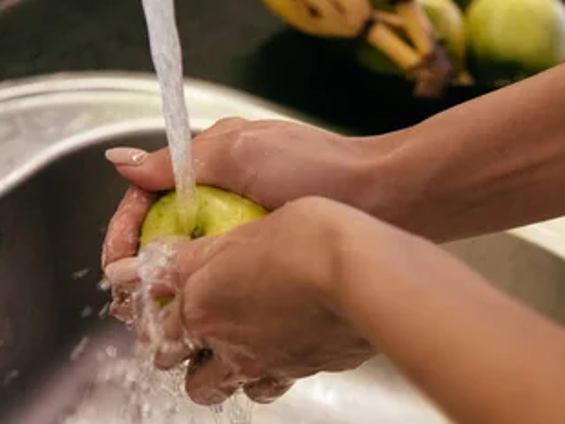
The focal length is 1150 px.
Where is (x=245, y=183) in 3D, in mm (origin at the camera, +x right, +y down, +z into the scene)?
(-22, -17, 686)

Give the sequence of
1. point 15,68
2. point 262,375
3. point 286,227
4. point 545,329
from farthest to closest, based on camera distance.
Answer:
point 15,68 > point 262,375 > point 286,227 > point 545,329

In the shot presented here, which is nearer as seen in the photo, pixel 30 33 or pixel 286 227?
pixel 286 227

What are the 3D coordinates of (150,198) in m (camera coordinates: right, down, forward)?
(-0.08, -0.01, 0.69)

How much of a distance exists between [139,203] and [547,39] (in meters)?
0.39

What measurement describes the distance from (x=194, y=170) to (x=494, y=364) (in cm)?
32

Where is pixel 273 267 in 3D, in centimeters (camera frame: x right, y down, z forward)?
(0, 2, 51)

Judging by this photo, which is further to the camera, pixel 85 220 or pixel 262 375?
pixel 85 220

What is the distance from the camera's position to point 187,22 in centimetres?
105

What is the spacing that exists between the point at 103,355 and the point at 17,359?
0.08 metres

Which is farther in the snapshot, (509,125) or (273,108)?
(273,108)

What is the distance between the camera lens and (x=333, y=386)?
0.89m

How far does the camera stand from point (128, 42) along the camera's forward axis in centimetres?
101

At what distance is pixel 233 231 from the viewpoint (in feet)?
1.89

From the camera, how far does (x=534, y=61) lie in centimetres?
91

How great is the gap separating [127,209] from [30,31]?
382 millimetres

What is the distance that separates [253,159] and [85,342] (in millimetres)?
284

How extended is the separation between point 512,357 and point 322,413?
49cm

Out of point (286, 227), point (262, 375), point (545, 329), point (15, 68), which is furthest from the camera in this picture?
point (15, 68)

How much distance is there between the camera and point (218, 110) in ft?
2.96

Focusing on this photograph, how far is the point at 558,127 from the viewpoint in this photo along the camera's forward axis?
2.05 feet

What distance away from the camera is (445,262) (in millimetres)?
452

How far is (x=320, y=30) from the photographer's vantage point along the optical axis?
0.93m
